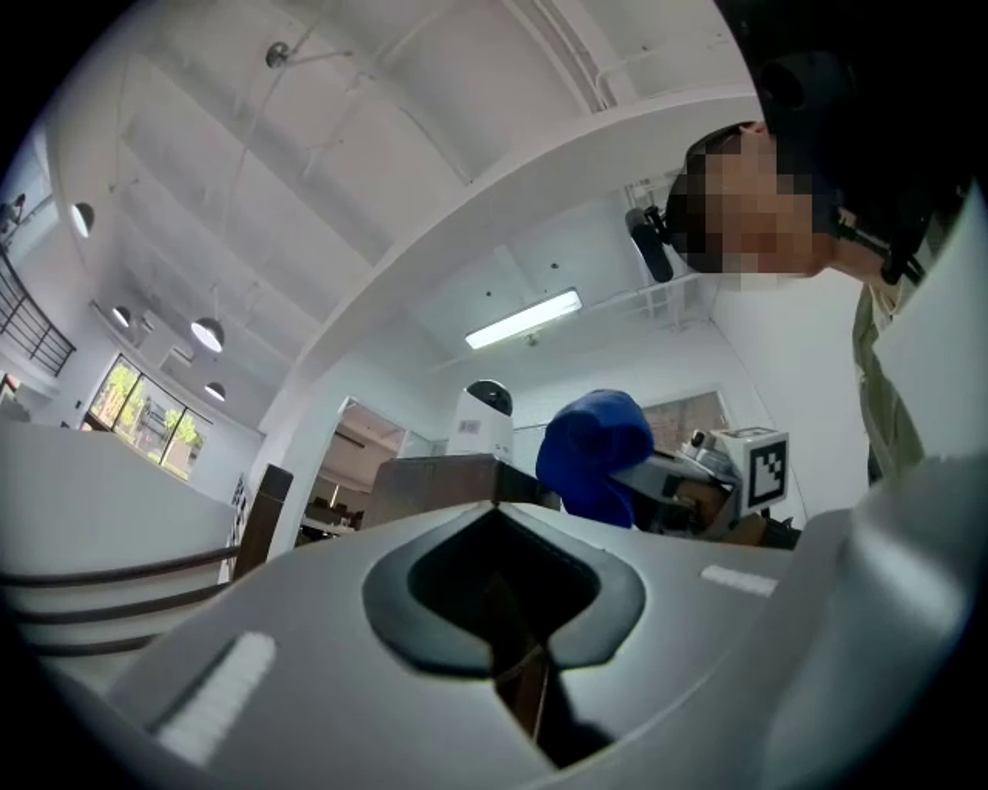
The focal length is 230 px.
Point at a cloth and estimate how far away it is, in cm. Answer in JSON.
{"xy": [602, 434], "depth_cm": 15.6}
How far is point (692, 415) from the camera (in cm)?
206.9
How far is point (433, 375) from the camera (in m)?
4.094
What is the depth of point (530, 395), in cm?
316.0
